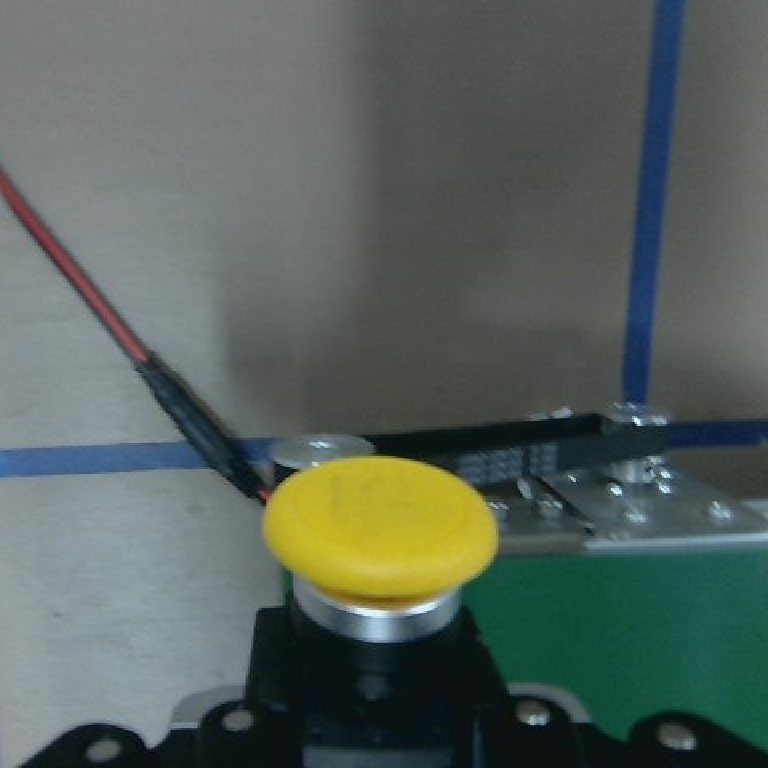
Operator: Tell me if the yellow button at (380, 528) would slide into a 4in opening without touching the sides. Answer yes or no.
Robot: Yes.
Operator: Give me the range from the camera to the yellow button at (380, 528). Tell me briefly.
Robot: Seen from the camera, the yellow button at (380, 528) lies at a depth of 13.4cm.
